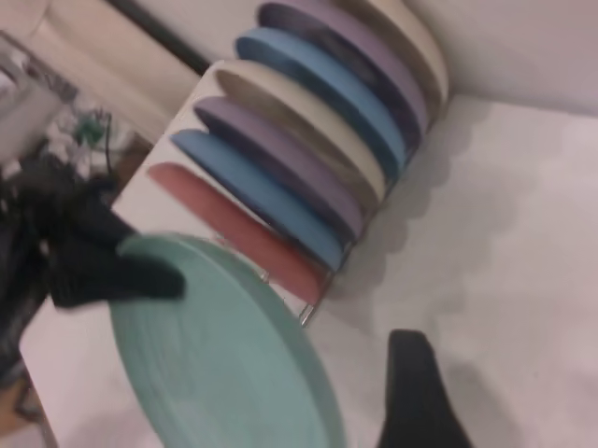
> How far away does the spot at pixel column 457, row 203 sit from the point where this was shot? [cm] Digits only.
51.8
> How far away does the spot at pixel column 495, row 33 sit from the point where this was shot? [cm] Digits only.
46.0
> How far away does the spot at pixel column 436, row 407 sit from the point where this was shot? [cm] Digits only.
9.3
> How far away does the spot at pixel column 203, row 56 sit from the point where this was shot? [cm] Digits only.
104.7
> How far away does the spot at pixel column 498, row 30 sit from the point where this was shot? [cm] Digits only.
45.6
> How far away does the spot at pixel column 184, row 19 sit from the point where this was shot? [cm] Digits only.
91.8
